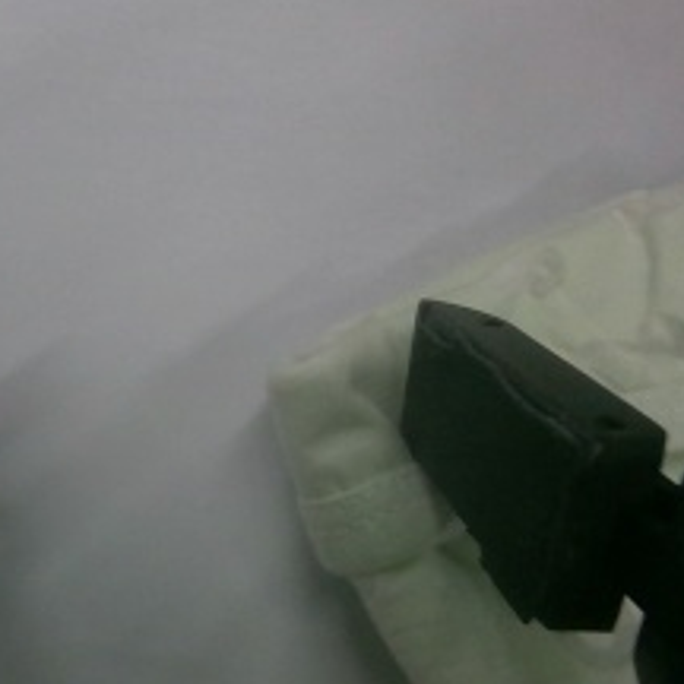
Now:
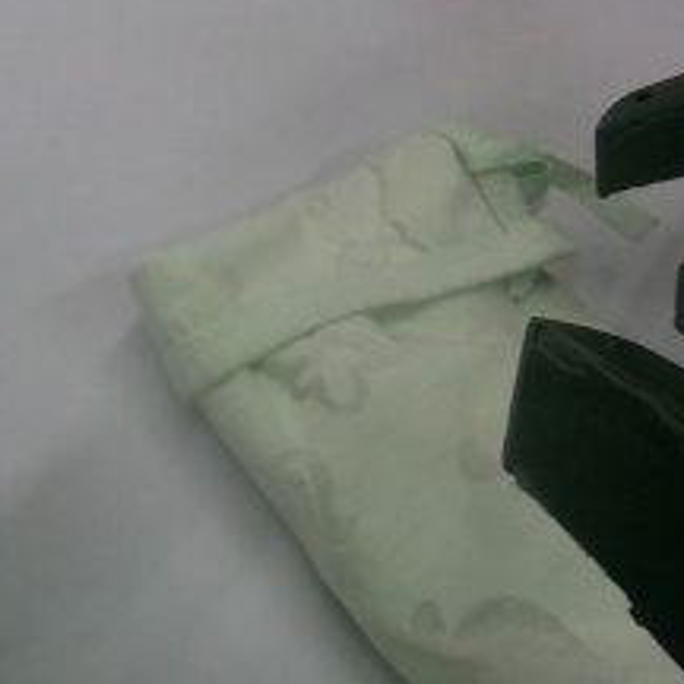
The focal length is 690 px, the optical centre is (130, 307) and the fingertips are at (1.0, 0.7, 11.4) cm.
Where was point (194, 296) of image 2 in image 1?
[360, 434]
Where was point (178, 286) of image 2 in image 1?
[339, 415]
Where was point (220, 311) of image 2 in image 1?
[400, 458]
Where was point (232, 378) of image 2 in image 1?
[406, 567]
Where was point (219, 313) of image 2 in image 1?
[395, 464]
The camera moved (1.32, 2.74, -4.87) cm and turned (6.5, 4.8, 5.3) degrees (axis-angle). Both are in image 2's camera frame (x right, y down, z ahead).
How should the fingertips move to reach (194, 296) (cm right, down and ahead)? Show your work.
In image 1: (360, 434)
Lens distortion: small
Corrected for the turn = (360, 434) rotated by (-6.5, -4.8, -5.3) degrees = (317, 493)
Shift in y = 493 − 296 = 197 px
Pixels from centre = 493 − 307 = 186 px
Depth = (focal length × move down − pixels from centre × move ahead) / shift = (690 × 2.74 − 186 × (-4.87)) / 197 = (1890.6 − (-905.82)) / 197 = 2796.42 / 197 = 14.2 cm
Right of the camera = (x − centre x) × depth / focal length = (194 − 130) × 14.2 / 690 = 1.3 cm
Down from the camera = (y − centre y) × depth / focal length = (296 − 307) × 14.2 / 690 = -0.2 cm
Offset = (right, down, depth) − fingertips = (1.3, -0.2, 14.2) − (1.0, 0.7, 11.4) = (0.3, -0.9, 2.8) cm
Between the fingers? no
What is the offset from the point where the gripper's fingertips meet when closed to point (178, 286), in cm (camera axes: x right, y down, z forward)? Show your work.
In image 1: (339, 415)
Lens distortion: small
Corrected for the turn = (339, 415) rotated by (-6.5, -4.8, -5.3) degrees = (294, 476)
Shift in y = 476 − 286 = 190 px
Pixels from centre = 476 − 307 = 169 px
Depth = (focal length × move down − pixels from centre × move ahead) / shift = (690 × 2.74 − 169 × (-4.87)) / 190 = (1890.6 − (-823.03)) / 190 = 2713.63 / 190 = 14.3 cm
Right of the camera = (x − centre x) × depth / focal length = (178 − 130) × 14.3 / 690 = 1.0 cm
Down from the camera = (y − centre y) × depth / focal length = (286 − 307) × 14.3 / 690 = -0.4 cm
Offset = (right, down, depth) − fingertips = (1.0, -0.4, 14.3) − (1.0, 0.7, 11.4) = (0.0, -1.1, 2.9) cm
Between the fingers? no
